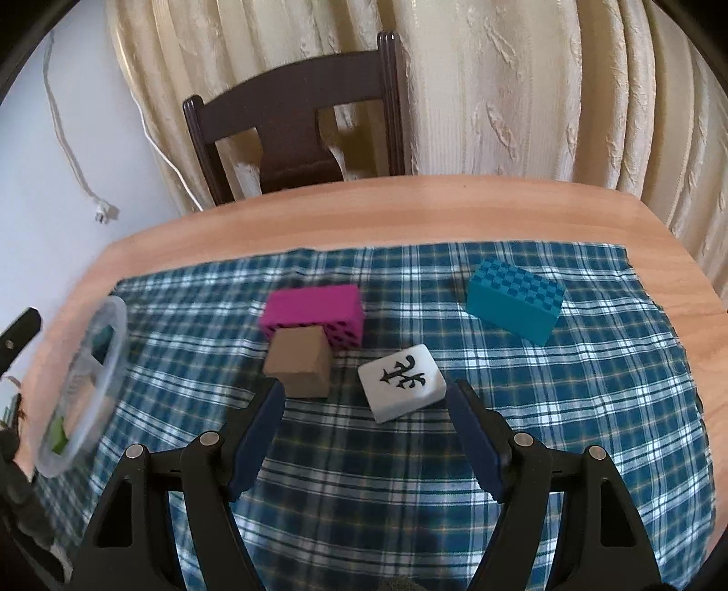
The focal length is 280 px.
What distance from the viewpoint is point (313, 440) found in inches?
5.31

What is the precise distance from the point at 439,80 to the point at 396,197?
231 millimetres

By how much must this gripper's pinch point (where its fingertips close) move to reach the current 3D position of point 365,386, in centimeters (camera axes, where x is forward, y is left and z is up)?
(0.5, 0.1, -0.2)

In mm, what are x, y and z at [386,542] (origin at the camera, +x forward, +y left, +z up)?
(93, -10, -105)

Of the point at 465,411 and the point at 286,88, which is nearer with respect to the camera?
the point at 465,411

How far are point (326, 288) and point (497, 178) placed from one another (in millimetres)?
295

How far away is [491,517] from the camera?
0.302 feet

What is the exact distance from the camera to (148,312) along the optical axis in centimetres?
23.9

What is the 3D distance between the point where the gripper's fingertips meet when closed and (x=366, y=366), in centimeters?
1.4

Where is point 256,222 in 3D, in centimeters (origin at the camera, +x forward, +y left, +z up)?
(32.1, 13.6, 10.7)

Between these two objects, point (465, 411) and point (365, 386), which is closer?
point (465, 411)

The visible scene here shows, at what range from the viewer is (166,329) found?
0.213 meters

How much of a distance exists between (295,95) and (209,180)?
0.767 ft

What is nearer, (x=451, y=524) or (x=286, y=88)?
(x=451, y=524)

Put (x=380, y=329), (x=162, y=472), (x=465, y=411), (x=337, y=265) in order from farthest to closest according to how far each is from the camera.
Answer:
(x=337, y=265) → (x=380, y=329) → (x=465, y=411) → (x=162, y=472)

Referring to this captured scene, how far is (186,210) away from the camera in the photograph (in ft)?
2.210

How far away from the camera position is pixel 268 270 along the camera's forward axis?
236mm

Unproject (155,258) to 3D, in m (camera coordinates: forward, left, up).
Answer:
(0.329, 0.314, 0.075)

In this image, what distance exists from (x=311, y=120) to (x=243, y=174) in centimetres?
26.4

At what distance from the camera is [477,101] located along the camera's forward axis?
0.332 metres

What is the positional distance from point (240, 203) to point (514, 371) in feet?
1.378

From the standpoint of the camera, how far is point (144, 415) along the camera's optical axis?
15.3 cm

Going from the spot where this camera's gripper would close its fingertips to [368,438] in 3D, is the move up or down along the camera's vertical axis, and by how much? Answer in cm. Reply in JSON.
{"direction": "down", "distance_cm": 3.0}

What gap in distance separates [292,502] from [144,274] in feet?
1.206

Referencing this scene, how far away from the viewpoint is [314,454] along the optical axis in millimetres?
129

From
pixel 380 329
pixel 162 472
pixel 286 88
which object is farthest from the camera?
pixel 286 88

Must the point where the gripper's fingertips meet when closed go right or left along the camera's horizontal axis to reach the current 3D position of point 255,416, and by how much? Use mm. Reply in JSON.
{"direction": "left", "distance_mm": 37}
